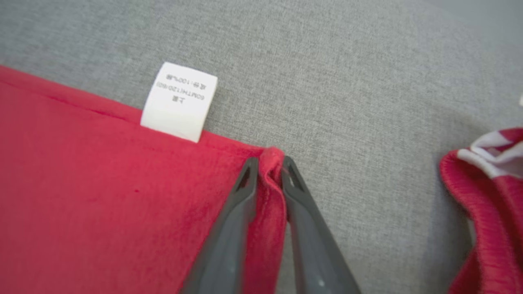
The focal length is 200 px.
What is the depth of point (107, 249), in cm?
7.9
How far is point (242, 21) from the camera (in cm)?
12.1
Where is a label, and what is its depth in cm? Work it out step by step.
Position in the image: (180, 102)
Edges: (168, 133), (190, 67)
Span in pixels = sqrt((190 - 168)**2 + (133 - 67)**2) = 70 px
True span ~ 3.2 cm
Distance from the camera = focal length * true span / span in pixels = 200 * 3.2 / 70 = 9.1 cm
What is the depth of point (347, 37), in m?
0.132
